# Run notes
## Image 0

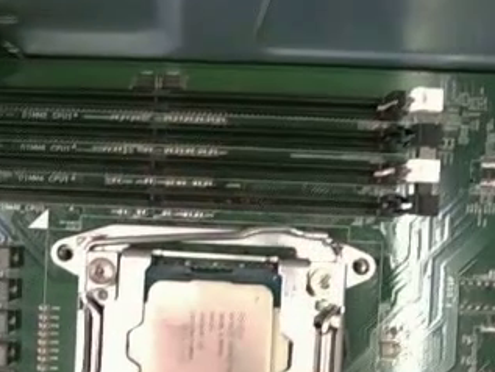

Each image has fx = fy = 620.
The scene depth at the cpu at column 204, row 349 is 18.7 cm.
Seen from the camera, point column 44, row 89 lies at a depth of 19.4 cm.
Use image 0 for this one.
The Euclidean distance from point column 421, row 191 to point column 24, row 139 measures 12.2 cm.
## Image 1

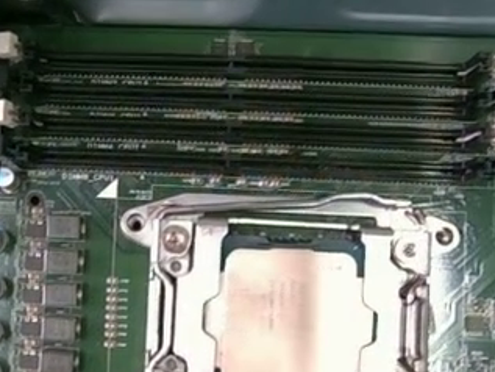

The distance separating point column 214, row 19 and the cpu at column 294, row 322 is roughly 9.7 cm.
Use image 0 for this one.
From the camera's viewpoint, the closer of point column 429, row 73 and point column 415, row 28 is point column 415, row 28.
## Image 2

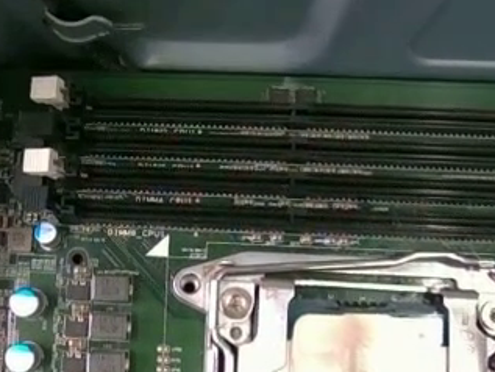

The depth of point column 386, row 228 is 18.0 cm.
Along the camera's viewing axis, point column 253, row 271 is 17.0 cm out.
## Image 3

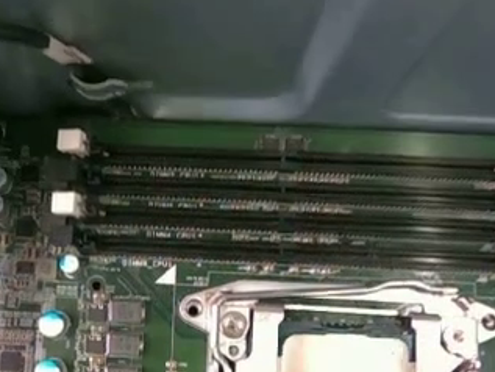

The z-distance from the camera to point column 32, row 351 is 18.8 cm.
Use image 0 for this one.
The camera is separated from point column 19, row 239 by 19.2 cm.
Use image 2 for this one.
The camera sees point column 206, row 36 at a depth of 17.7 cm.
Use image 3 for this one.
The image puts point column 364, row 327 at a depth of 19.9 cm.
